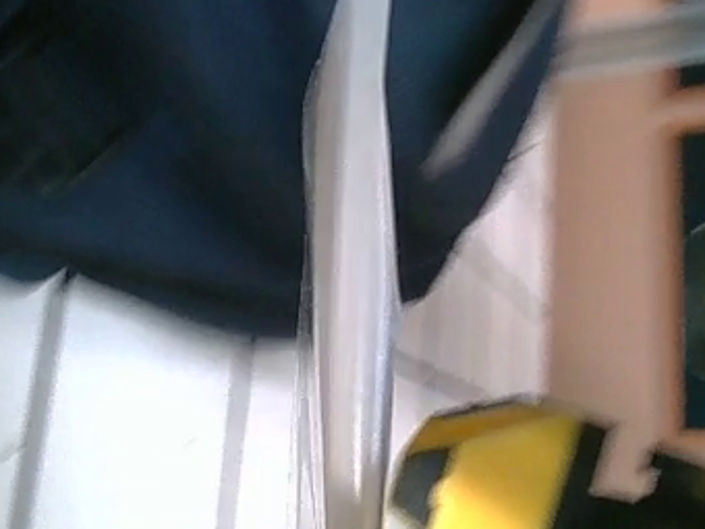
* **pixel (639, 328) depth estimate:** 82.2 centimeters
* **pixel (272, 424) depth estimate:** 33.9 centimeters
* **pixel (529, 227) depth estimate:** 73.9 centimeters
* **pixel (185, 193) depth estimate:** 21.0 centimeters
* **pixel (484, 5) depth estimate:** 24.9 centimeters
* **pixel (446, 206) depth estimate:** 24.8 centimeters
